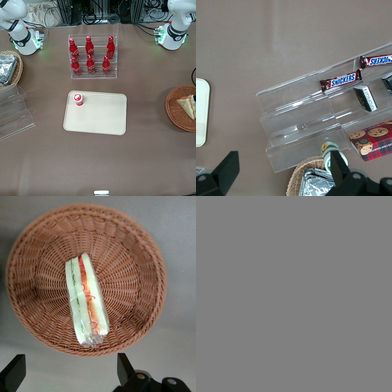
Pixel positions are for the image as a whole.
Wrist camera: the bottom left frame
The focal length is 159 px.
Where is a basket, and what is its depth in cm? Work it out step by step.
Location: (36, 258)
Edge pixels: (9, 256), (162, 303)
Apparent size = √((162 − 9)² + (303 − 256)²) = 160 px
Physical size ≈ 28.4 cm
Depth = focal length × physical size / apparent size = 159 × 28.4 / 160 = 28.2 cm
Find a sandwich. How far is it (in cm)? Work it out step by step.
Location: (85, 301)
Edge pixels: (69, 304), (102, 297)
Apparent size = √((102 − 69)² + (304 − 297)²) = 34 px
Physical size ≈ 5.5 cm
Depth = focal length × physical size / apparent size = 159 × 5.5 / 34 = 25.7 cm
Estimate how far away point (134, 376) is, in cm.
11.0
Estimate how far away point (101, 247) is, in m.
0.297
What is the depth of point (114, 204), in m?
0.281
